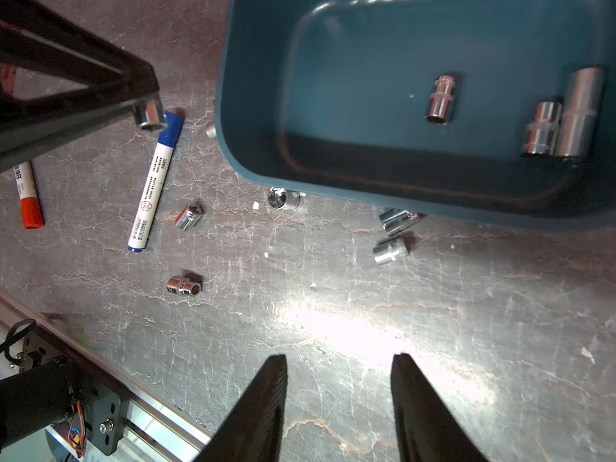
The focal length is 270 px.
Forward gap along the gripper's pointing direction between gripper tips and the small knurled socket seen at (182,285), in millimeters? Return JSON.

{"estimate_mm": 143}

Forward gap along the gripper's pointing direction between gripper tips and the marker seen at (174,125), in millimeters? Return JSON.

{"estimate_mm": 223}

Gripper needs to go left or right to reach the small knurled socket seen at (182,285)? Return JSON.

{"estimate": "left"}

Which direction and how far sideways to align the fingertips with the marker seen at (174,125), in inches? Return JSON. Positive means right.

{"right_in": -6.6}

